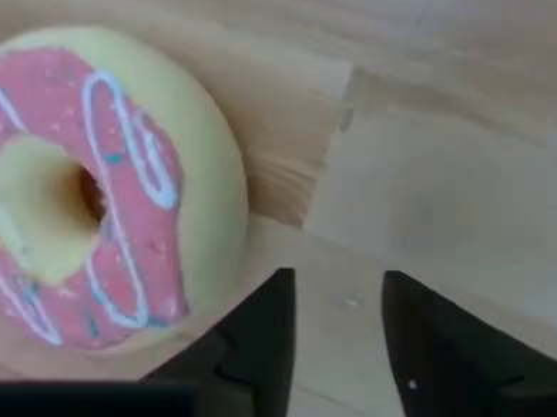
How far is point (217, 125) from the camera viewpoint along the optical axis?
0.352 feet

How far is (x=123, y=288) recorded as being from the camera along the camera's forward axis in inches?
4.23

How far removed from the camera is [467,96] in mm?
104

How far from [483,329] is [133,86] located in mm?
82

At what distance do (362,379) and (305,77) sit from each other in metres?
0.082

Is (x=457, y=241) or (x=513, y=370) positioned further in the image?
(x=457, y=241)

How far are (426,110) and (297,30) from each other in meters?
0.037

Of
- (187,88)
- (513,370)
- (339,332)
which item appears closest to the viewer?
(513,370)

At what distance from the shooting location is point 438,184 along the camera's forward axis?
0.362 ft

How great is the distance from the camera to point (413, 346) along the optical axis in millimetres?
83

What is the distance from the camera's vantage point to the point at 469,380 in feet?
0.204

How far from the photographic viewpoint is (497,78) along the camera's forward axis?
0.333 ft

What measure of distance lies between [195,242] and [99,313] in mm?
31

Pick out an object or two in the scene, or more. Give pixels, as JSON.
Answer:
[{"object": "doughnut", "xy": [84, 187]}]

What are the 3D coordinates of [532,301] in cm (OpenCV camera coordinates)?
(6.1, 2.2, 10.9)

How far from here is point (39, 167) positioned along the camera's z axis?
0.114 metres

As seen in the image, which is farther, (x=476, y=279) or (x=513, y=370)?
(x=476, y=279)

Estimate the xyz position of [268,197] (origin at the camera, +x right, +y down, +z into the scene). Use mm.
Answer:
(-3, -3, 124)
